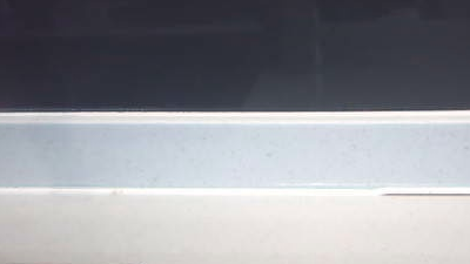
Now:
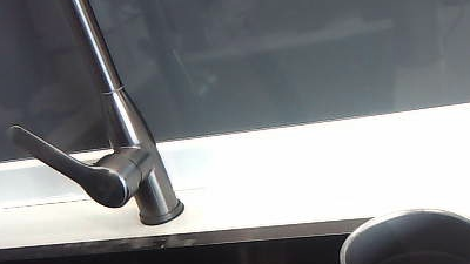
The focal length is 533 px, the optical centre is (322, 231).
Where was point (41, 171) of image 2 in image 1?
out of view
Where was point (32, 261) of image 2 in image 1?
out of view
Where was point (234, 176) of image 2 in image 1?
out of view
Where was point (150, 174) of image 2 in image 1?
out of view
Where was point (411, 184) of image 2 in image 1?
[213, 222]
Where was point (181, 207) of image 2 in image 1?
out of view
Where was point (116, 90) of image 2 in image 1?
out of view
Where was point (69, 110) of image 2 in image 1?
out of view
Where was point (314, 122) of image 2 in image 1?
[85, 112]
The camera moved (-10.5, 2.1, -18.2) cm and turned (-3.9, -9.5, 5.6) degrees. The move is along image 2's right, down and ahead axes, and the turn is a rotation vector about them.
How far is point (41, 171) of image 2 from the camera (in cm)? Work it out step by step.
Match in image 1: out of view, so can't triangulate
Estimated depth ≈ 64.6 cm
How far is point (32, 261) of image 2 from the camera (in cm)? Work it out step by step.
Match in image 1: out of view, so can't triangulate
Estimated depth ≈ 53.6 cm
